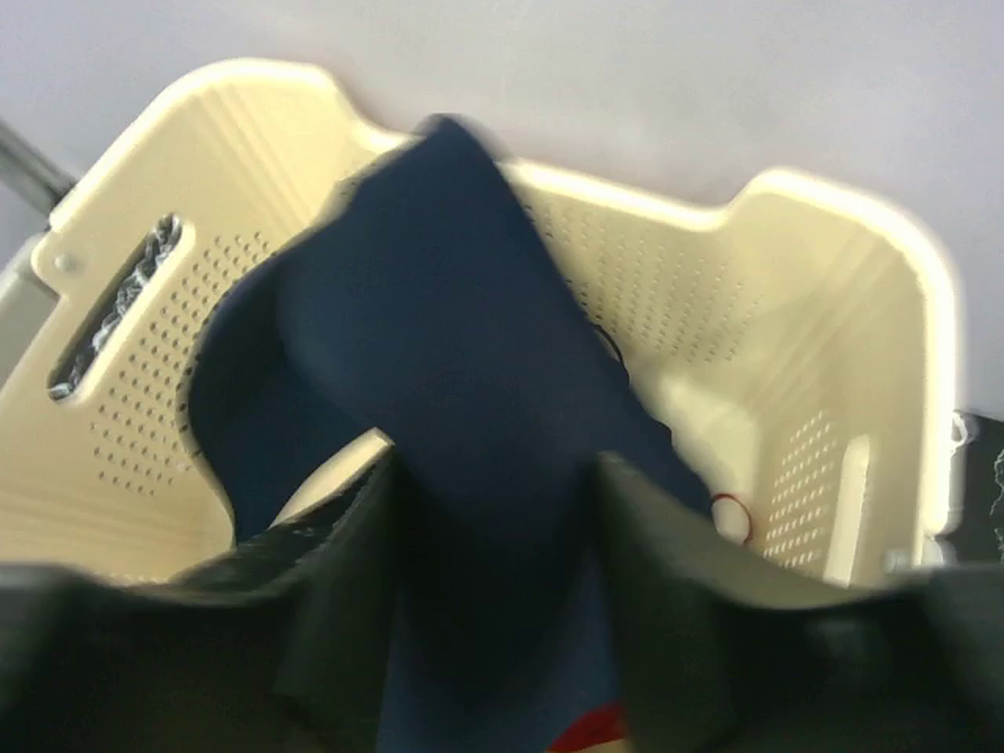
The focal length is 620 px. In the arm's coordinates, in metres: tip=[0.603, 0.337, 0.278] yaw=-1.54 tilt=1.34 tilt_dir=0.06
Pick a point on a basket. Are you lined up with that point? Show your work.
Basket: at (816, 314)
Where the gripper would land if lowered vertically: (500, 463)
Offset right in the picture ~ 0.129 m
Offset up in the picture ~ 0.102 m
Picture right, in the arm's axes = (cos(yaw), sin(yaw)) = (cos(-1.54), sin(-1.54)) = (0.031, -1.000)
Picture up, in the arm's axes = (-sin(yaw), cos(yaw)) = (1.000, 0.031)
Move = offset right * picture right + offset up * picture up = 0.129 * (0.031, -1.000) + 0.102 * (1.000, 0.031) = (0.106, -0.126) m
Goal = tip + move = (0.603, 0.337) + (0.106, -0.126) = (0.709, 0.211) m
Length of the move = sqrt(0.106**2 + (-0.126)**2) = 0.165 m
Lined up (within 0.02 m)? 0.165 >= 0.02, so no
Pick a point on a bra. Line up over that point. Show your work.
Bra: at (455, 361)
Where the gripper would land if lowered vertically: (500, 463)
Offset right in the picture ~ -0.008 m
Offset up in the picture ~ 0.016 m
Picture right, in the arm's axes = (cos(yaw), sin(yaw)) = (cos(-1.54), sin(-1.54)) = (0.031, -1.000)
Picture up, in the arm's axes = (-sin(yaw), cos(yaw)) = (1.000, 0.031)
Move = offset right * picture right + offset up * picture up = -0.008 * (0.031, -1.000) + 0.016 * (1.000, 0.031) = (0.016, 0.008) m
Goal = tip + move = (0.603, 0.337) + (0.016, 0.008) = (0.619, 0.345) m
Length of the move = sqrt(0.016**2 + 0.008**2) = 0.018 m
Lined up before moving (within 0.02 m)? 0.018 < 0.02, so yes
